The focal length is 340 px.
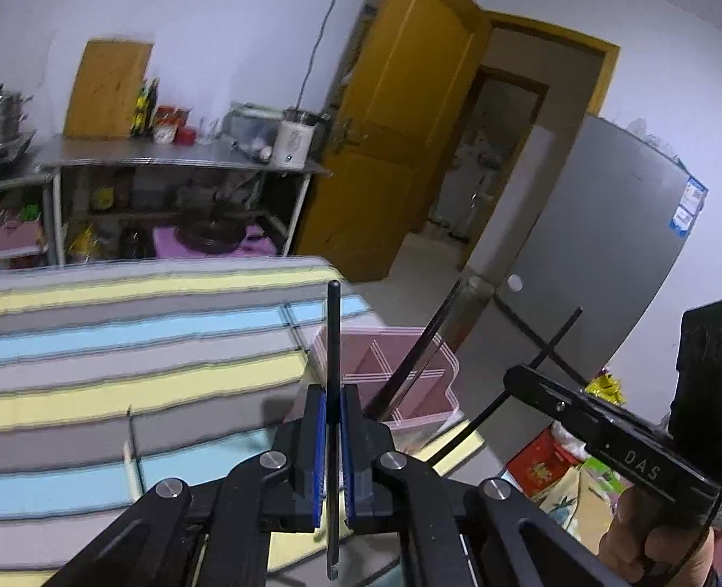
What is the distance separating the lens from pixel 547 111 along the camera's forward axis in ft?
7.398

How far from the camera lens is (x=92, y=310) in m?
0.365

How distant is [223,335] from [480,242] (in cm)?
294.3

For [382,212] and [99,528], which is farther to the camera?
[382,212]

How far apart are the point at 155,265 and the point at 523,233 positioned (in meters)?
2.838

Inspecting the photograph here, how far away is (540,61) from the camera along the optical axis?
7.051ft

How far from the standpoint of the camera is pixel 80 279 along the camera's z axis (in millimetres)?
398

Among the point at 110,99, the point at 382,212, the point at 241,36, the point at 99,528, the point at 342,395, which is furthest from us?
the point at 382,212

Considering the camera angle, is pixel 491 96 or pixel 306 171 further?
pixel 491 96

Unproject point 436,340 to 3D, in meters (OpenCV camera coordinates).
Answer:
(0.085, 0.052, 0.370)

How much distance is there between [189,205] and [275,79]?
754mm

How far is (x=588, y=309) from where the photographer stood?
0.903m

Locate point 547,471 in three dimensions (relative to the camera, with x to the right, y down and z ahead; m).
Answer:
(0.803, 0.729, 1.108)

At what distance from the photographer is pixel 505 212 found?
2.764 m

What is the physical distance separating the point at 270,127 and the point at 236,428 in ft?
4.377

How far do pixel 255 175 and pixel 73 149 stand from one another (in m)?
0.891

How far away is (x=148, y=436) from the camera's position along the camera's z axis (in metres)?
0.273

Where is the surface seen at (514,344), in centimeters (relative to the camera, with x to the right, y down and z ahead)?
(56.1, 17.9, 112.4)

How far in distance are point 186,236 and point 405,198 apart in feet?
4.216

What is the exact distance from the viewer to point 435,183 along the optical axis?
3299 mm

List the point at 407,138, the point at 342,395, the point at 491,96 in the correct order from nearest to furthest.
the point at 342,395 < the point at 407,138 < the point at 491,96

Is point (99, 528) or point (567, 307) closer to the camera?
point (99, 528)

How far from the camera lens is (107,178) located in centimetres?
104.2
